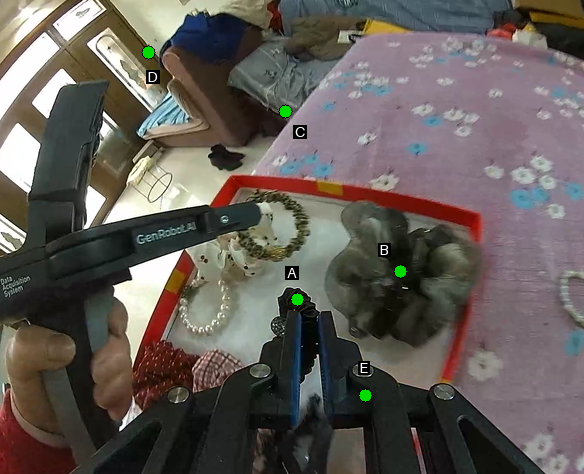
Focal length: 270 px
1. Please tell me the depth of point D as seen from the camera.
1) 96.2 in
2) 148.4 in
1
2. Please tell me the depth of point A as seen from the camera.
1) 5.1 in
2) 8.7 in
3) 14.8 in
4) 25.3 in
1
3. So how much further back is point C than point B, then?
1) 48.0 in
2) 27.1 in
1
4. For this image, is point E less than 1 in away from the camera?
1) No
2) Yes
1
